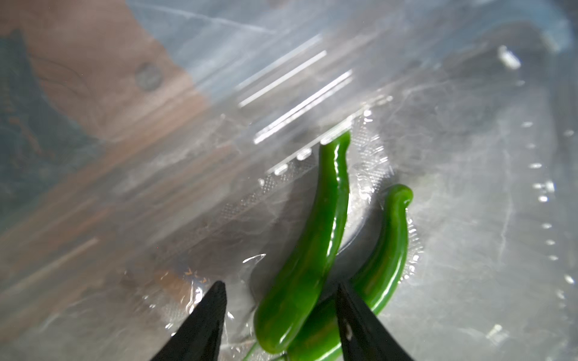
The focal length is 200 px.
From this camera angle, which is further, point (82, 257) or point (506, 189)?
point (506, 189)

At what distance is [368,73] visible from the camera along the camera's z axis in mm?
95

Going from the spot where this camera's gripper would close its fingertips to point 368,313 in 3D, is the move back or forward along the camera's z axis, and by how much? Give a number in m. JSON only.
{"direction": "back", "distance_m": 0.023}

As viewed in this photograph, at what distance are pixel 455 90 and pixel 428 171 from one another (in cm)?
4.0

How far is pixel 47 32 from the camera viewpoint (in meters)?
0.077

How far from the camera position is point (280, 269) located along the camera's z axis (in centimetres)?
11.0

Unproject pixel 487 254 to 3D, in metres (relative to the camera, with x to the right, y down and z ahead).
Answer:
(0.129, 0.046, 0.127)

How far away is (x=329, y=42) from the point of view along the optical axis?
0.296 ft

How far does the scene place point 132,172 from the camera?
0.091 meters

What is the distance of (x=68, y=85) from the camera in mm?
81

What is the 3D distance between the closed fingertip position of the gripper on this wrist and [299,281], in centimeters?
0.9

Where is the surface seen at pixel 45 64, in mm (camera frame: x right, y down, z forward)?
(-93, -42, 79)

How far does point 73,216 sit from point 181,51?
85 millimetres

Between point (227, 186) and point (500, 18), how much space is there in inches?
6.01

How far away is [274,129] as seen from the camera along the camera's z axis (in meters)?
0.095

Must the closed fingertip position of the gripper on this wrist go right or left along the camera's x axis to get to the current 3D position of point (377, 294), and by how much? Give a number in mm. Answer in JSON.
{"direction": "right", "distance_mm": 46}

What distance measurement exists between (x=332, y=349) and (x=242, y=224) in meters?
0.072

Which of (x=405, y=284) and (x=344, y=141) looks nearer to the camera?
(x=344, y=141)

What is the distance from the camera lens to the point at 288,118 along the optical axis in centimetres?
9.5

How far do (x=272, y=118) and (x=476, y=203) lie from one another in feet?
0.417

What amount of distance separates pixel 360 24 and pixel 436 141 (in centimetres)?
6.8

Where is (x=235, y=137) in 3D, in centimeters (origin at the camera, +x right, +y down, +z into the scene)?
(-2.2, -1.7, 9.3)

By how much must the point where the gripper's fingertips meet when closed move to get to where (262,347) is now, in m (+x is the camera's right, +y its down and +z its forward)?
(-0.010, 0.027, 0.003)

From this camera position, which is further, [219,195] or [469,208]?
[469,208]

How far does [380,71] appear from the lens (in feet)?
0.314
